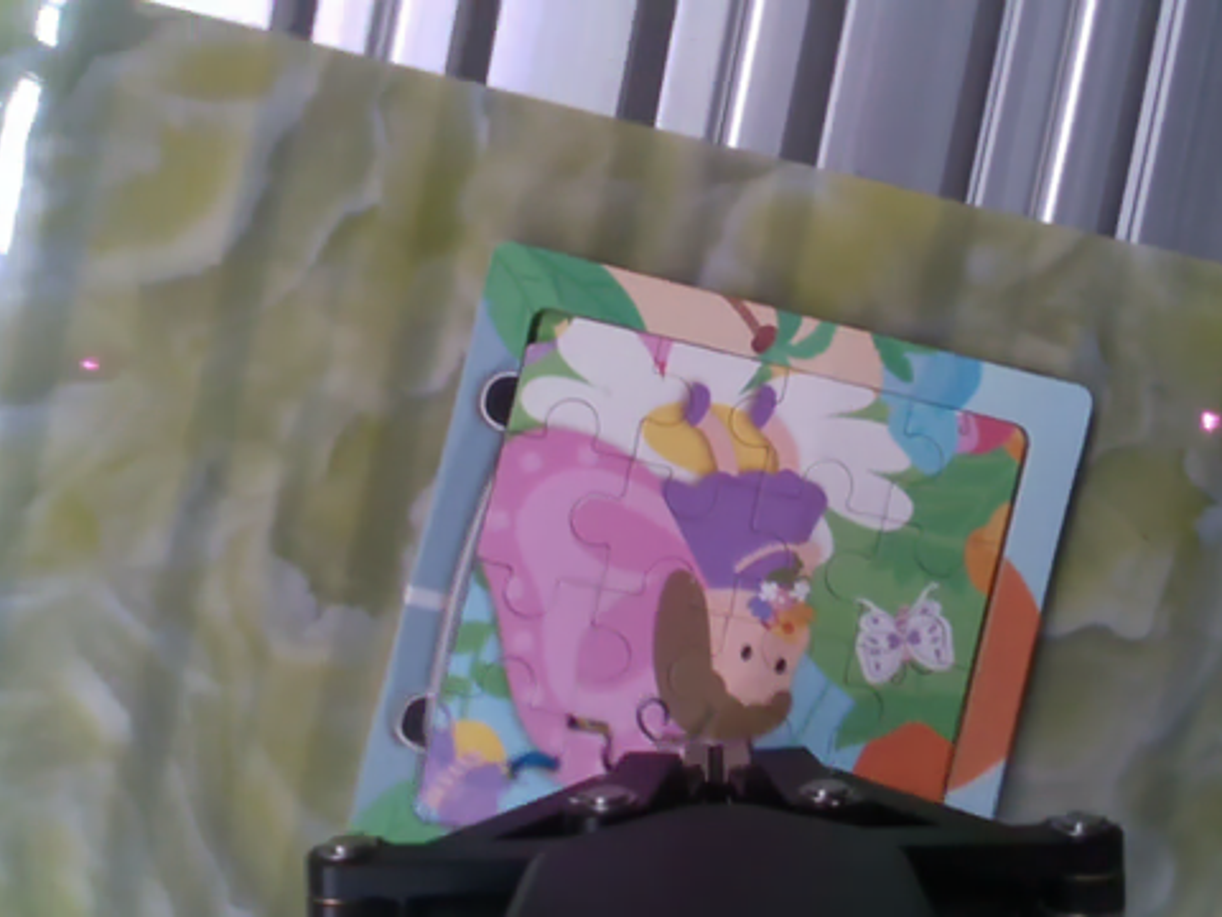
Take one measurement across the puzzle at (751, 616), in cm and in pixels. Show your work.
Real span ~ 14.9 cm
Opposite edges: (427, 535), (1022, 684)
Apparent span = sqrt((1022 - 427)**2 + (684 - 535)**2) = 613 px
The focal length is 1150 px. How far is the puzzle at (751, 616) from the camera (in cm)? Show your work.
Depth = focal length * real span / apparent span = 1150 * 14.9 / 613 = 28.0 cm
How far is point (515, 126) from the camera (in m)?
0.273
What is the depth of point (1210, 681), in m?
0.293
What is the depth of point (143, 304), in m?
0.264
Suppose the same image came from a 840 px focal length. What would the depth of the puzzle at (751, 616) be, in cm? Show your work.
Depth = focal length * real span / apparent span = 840 * 14.9 / 613 = 20.4 cm
